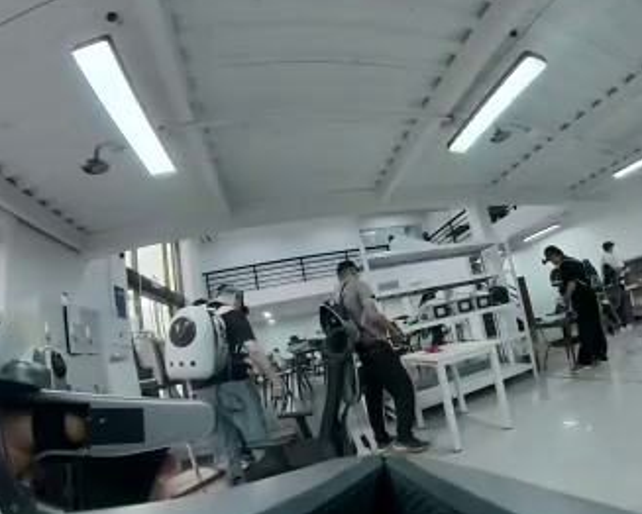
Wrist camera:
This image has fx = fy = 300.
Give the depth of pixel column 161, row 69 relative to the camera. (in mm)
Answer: Roughly 1623 mm.
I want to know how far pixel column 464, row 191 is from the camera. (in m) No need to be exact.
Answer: Somewhere near 4.13 m.
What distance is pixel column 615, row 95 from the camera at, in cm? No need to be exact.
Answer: It's 204 cm away.
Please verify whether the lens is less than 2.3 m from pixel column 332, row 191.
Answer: No
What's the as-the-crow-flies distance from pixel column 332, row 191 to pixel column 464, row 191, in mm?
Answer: I'd say 1981 mm.
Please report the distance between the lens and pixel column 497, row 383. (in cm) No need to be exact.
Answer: About 193 cm.
